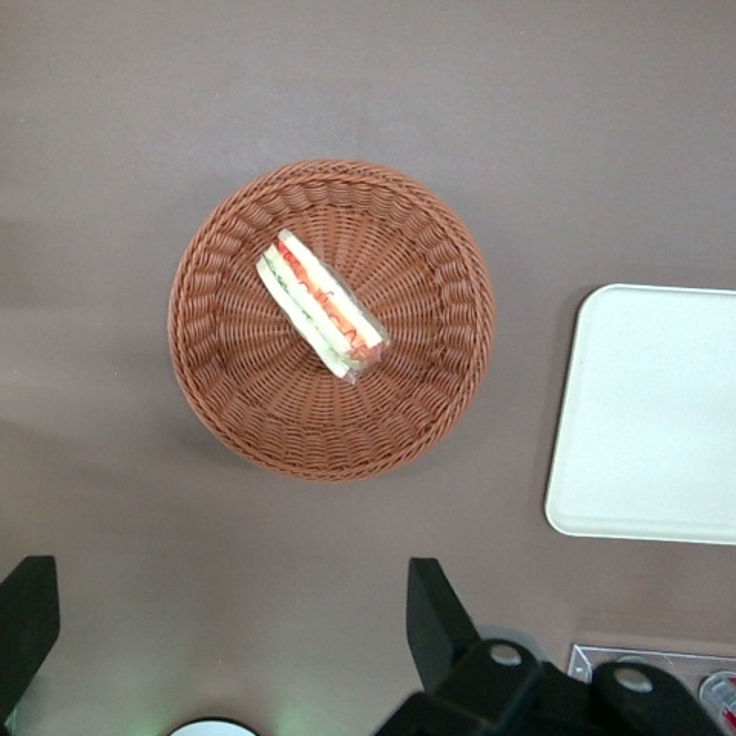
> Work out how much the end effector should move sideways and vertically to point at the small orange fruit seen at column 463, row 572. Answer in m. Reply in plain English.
I don't see a small orange fruit.
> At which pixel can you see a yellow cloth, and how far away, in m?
The camera can't see the yellow cloth from here.
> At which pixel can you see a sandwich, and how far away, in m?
column 319, row 304, 0.490 metres
